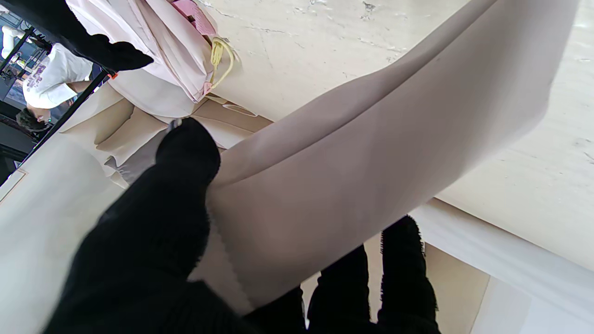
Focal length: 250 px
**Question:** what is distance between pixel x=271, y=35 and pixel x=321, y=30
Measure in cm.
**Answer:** Approximately 8.6 centimetres.

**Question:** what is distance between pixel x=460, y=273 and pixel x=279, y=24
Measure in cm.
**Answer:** Approximately 44.8 centimetres.

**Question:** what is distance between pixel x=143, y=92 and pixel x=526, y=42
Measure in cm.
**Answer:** Approximately 95.0 centimetres.

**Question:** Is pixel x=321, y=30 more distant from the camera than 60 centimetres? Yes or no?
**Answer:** no

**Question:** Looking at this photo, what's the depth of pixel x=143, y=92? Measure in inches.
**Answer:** 33.0 inches or so.

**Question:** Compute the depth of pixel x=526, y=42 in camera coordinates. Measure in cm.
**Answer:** Maybe 11.3 centimetres.

